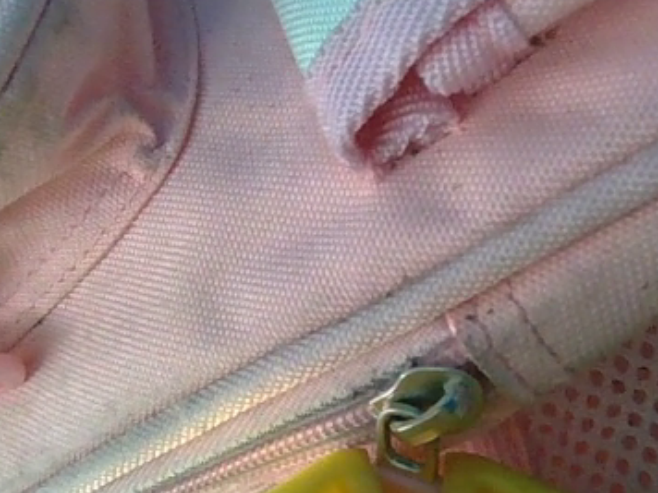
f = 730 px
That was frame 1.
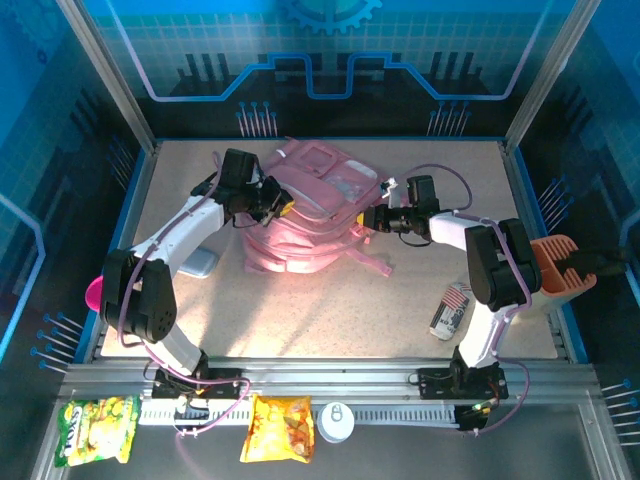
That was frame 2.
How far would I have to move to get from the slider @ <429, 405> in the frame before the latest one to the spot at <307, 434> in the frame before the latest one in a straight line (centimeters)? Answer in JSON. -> {"result_cm": 1.8}
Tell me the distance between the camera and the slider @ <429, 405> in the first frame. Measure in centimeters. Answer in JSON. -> {"result_cm": 8.4}
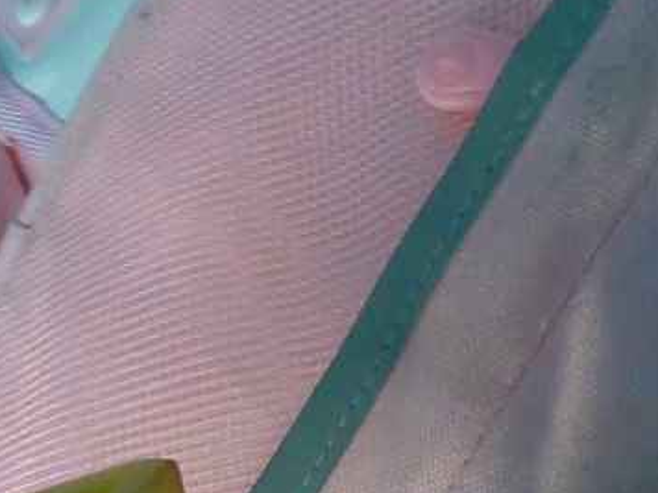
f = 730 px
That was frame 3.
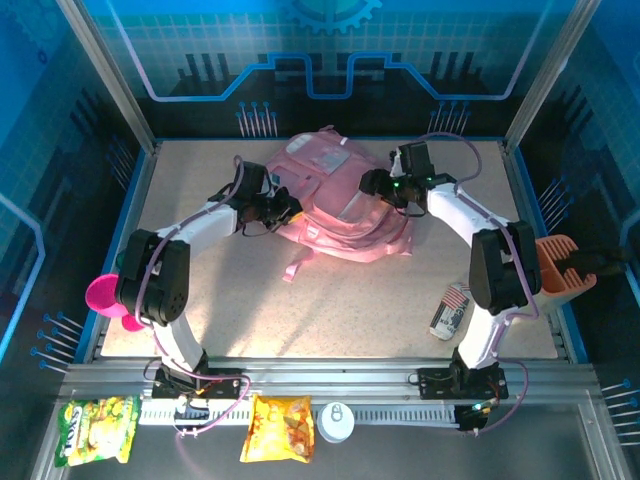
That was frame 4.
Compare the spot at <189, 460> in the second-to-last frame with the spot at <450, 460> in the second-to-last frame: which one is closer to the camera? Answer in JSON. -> {"result": "spot at <450, 460> in the second-to-last frame"}
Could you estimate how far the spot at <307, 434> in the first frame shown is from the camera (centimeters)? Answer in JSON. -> {"result_cm": 9.4}
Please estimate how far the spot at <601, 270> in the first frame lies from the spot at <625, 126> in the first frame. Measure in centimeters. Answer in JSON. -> {"result_cm": 1.6}
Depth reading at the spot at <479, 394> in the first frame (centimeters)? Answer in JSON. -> {"result_cm": 8.4}
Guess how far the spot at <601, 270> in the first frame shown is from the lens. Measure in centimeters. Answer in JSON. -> {"result_cm": 7.8}
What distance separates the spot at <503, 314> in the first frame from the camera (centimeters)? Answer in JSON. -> {"result_cm": 8.3}
